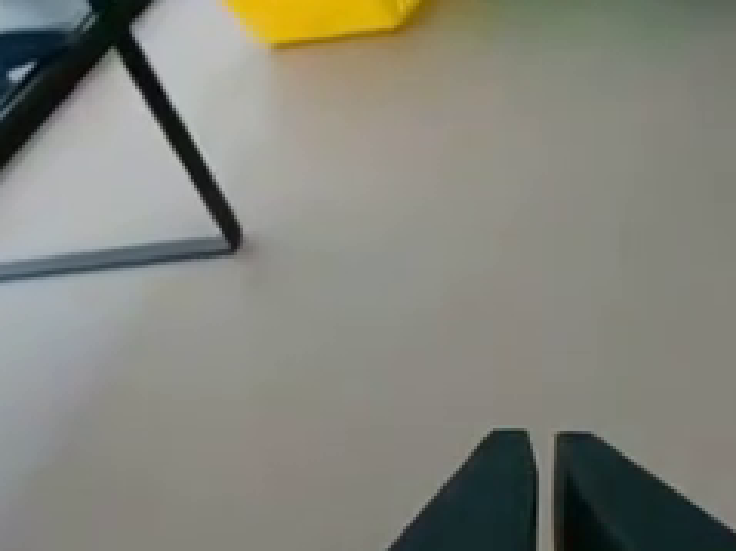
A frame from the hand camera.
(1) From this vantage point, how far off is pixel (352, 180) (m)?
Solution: Approx. 0.409 m.
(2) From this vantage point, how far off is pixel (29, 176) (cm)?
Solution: Approx. 54.8 cm.
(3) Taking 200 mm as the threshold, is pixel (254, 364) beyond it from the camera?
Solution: Yep.
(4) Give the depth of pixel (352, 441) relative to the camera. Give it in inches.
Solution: Approx. 11.6 in.
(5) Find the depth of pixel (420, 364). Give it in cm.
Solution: Approx. 30.8 cm.
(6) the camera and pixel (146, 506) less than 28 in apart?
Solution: Yep.
